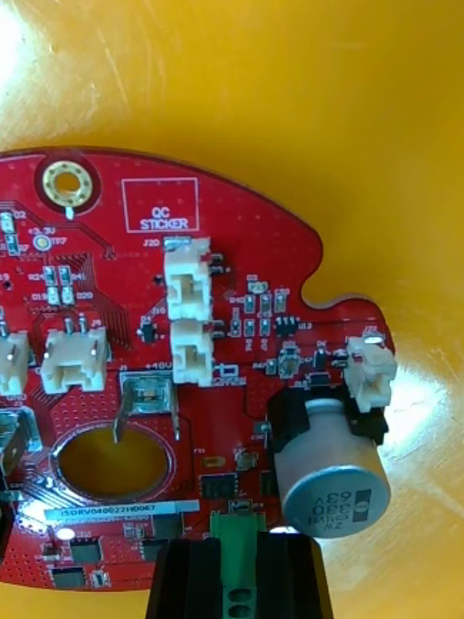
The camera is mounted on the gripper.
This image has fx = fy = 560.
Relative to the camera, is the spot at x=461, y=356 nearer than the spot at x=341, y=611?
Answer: yes
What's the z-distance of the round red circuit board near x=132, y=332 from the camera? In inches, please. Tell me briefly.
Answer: 3.3 inches, roughly.
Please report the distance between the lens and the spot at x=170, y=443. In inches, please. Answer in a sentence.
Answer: It's roughly 3.7 inches from the lens.
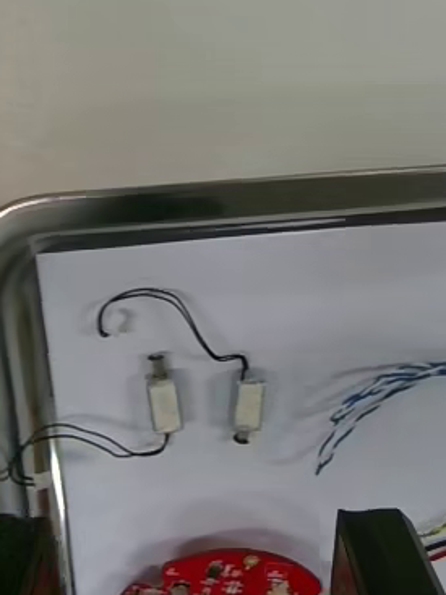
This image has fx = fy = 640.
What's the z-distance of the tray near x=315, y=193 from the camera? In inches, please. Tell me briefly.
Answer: 8.0 inches, roughly.
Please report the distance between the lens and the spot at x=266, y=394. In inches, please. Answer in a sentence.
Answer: It's roughly 9.9 inches from the lens.
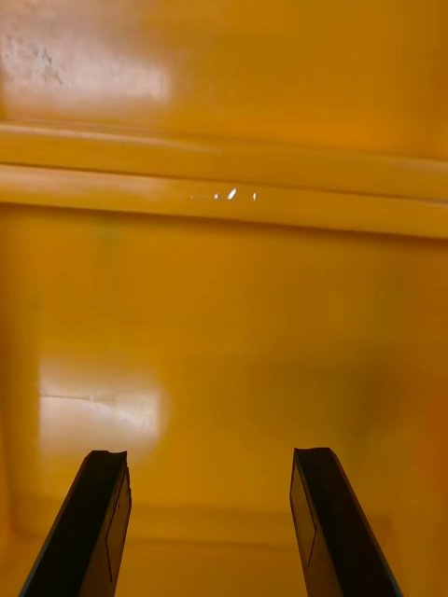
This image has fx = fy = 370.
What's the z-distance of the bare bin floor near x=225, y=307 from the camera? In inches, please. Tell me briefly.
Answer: 9.1 inches, roughly.
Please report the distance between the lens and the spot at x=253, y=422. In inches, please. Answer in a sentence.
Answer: It's roughly 10.2 inches from the lens.
